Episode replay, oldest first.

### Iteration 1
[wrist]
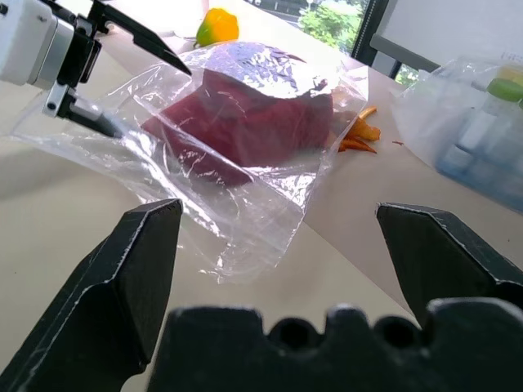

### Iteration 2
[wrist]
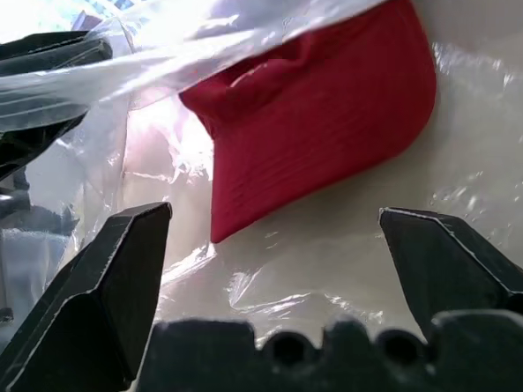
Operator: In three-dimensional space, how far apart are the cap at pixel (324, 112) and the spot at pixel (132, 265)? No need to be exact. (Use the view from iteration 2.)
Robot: Best guess: 11 centimeters.
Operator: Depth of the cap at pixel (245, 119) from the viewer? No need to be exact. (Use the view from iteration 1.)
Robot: Maybe 31 centimeters.
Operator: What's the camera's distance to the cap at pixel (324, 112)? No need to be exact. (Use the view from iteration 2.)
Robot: 15 centimeters, roughly.
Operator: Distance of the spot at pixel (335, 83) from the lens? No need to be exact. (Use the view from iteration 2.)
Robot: Estimated at 15 centimeters.
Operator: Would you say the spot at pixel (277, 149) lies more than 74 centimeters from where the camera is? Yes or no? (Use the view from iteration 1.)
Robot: no
